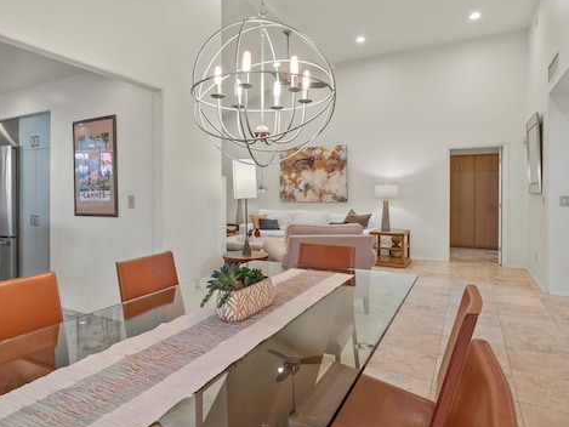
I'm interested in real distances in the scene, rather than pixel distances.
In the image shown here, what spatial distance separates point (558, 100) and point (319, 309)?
14.2 feet

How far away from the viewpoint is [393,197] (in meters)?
6.75

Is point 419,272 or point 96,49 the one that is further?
point 419,272

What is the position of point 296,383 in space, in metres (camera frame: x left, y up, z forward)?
(-0.04, -0.53, 1.15)

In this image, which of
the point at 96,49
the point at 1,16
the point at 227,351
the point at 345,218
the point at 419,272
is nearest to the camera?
the point at 227,351

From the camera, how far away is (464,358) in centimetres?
102

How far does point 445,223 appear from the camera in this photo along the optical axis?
6.69 m

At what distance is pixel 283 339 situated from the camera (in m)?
1.39

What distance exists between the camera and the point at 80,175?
12.2 ft

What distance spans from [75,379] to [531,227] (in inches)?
249

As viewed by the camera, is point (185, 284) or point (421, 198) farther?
point (421, 198)

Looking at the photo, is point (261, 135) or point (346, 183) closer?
point (261, 135)

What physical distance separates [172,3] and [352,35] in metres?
3.94

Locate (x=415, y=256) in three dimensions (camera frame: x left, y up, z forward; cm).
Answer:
(-245, -80, 696)

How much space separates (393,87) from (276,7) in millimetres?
2969

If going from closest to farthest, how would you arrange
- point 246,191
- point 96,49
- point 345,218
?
1. point 96,49
2. point 246,191
3. point 345,218

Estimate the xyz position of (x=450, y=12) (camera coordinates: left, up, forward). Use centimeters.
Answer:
(-248, 302, 551)

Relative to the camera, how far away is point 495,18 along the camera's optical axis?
5741 mm

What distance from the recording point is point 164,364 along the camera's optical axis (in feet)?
3.67

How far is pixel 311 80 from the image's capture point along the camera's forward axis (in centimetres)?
184

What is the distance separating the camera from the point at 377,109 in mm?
7186

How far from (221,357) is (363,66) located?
284 inches

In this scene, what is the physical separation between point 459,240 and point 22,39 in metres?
8.56
